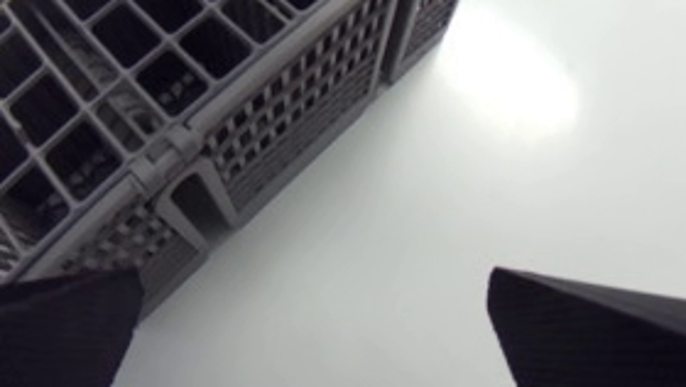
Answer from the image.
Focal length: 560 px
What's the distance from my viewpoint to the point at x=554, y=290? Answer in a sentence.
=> From the lens, the point at x=554, y=290 is about 8.6 cm away.
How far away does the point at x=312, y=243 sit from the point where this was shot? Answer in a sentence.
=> Measured from the camera, the point at x=312, y=243 is 28.3 cm away.
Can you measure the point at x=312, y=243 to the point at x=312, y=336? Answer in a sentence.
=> The real-world distance between the point at x=312, y=243 and the point at x=312, y=336 is approximately 4.8 cm.
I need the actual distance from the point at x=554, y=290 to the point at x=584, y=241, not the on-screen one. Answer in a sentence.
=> The 3D distance between the point at x=554, y=290 and the point at x=584, y=241 comes to 22.9 cm.
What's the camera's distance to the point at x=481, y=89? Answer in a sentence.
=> The depth of the point at x=481, y=89 is 30.8 cm.
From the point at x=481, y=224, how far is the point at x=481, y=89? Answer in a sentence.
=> A string stretched from the point at x=481, y=224 to the point at x=481, y=89 would measure 7.8 cm.
